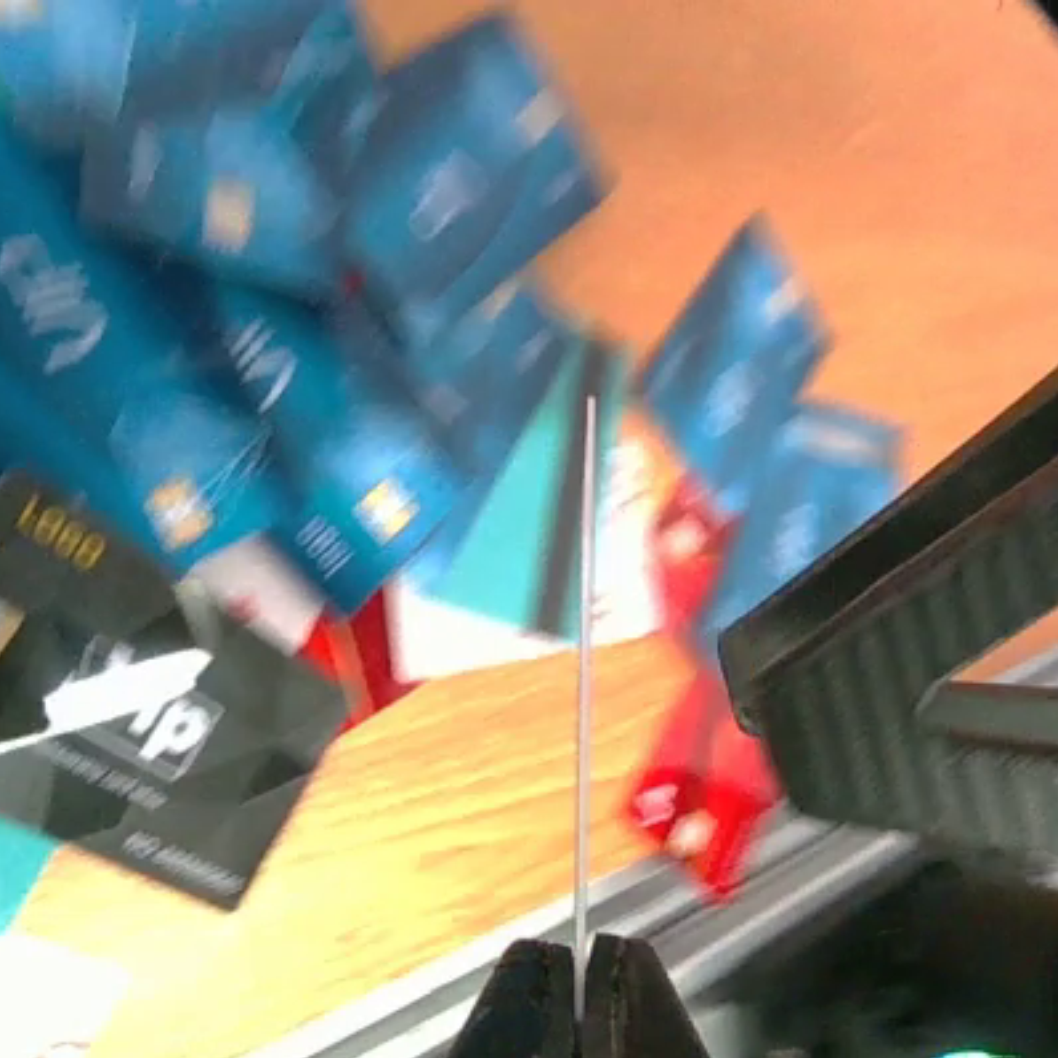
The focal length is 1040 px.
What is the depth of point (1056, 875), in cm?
34.7
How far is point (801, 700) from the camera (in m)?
0.109
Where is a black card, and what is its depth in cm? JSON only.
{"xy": [57, 684], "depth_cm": 18.7}
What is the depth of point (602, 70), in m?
0.285
